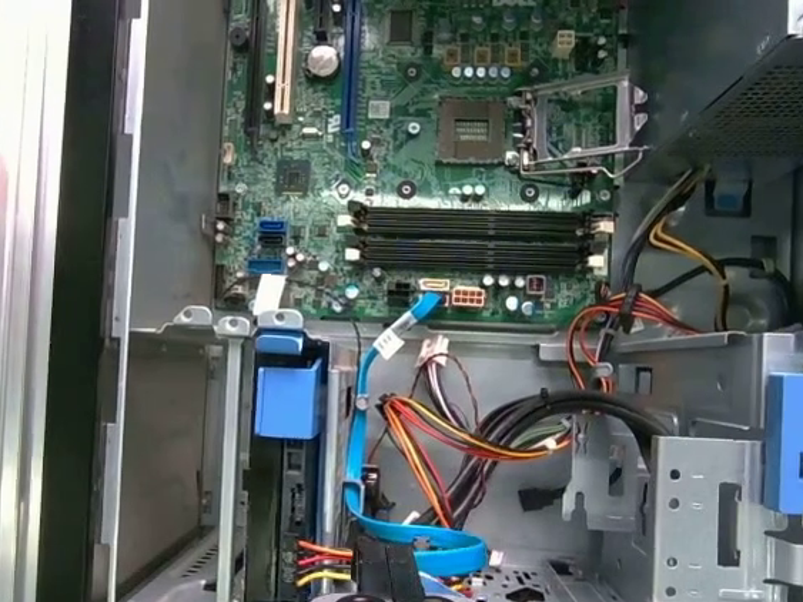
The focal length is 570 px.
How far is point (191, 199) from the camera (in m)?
0.319
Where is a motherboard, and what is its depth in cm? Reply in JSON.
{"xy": [381, 184], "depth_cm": 35.0}
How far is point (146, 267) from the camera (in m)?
0.264
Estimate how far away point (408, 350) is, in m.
0.355
